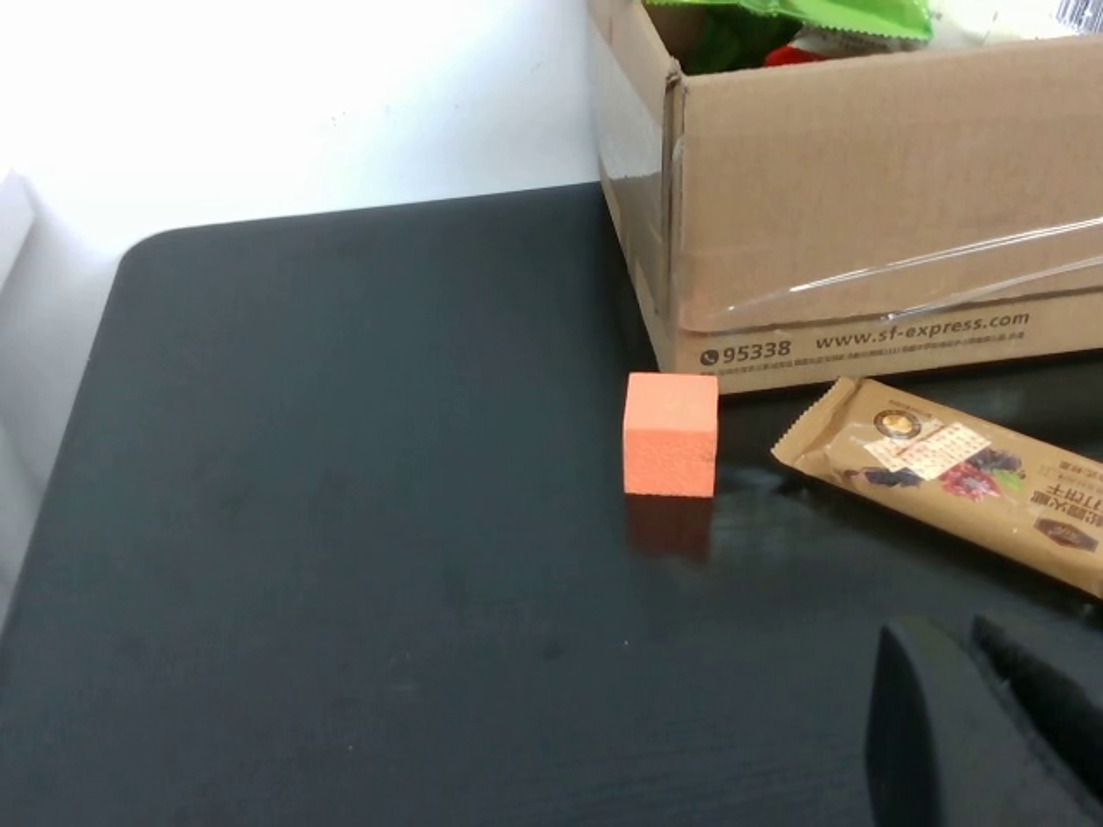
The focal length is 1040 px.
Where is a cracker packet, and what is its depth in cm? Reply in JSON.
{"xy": [978, 481], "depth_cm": 38.7}
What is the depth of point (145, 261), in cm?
56.5
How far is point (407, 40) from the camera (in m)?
0.553
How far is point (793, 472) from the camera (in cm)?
41.7
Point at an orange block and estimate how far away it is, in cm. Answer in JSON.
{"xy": [673, 421], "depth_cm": 39.3}
